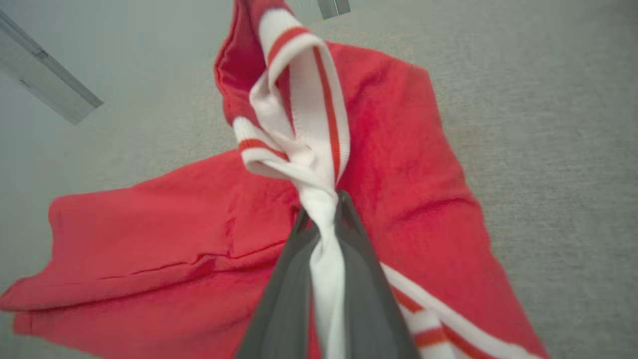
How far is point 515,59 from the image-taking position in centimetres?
16.1

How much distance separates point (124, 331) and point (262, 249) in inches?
3.68

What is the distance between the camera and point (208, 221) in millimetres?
156

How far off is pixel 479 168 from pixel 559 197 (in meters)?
0.04

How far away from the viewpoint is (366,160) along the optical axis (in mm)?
126

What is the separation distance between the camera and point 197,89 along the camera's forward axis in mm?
314

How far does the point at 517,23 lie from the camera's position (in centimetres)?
18.2

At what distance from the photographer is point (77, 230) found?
0.19 metres

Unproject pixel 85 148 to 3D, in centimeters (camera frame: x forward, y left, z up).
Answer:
(33.8, 33.6, 4.3)

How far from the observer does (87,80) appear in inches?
35.15

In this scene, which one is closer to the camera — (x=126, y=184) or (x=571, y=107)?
(x=571, y=107)

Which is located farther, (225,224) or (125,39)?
(125,39)

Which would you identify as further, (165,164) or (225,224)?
(165,164)

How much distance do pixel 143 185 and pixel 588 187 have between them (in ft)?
0.90

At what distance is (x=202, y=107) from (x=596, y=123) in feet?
1.03

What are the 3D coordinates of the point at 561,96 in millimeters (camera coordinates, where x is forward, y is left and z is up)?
(134, -136, 47)

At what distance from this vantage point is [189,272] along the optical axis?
0.447 feet

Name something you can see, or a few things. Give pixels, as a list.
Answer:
- white striped collar [299,100]
